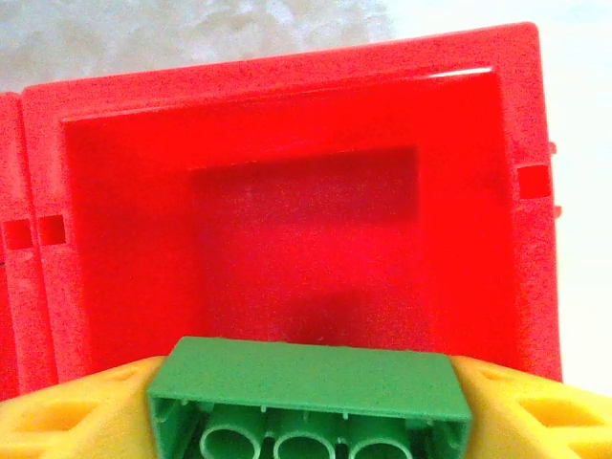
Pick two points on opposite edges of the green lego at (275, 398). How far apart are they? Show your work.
Real span ≈ 6.1 cm
Edges: (147, 398), (465, 398)
Span in pixels = 465 - 147 = 318 px
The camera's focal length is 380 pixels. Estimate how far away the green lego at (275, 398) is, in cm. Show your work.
Depth = focal length × real span / span in pixels = 380 × 6.1 / 318 = 7.3 cm
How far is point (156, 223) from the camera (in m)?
0.130
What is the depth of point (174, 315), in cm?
13.7
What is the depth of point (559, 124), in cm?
15.5
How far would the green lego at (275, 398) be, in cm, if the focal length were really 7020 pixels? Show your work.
Depth = focal length × real span / span in pixels = 7020 × 6.1 / 318 = 134.7 cm
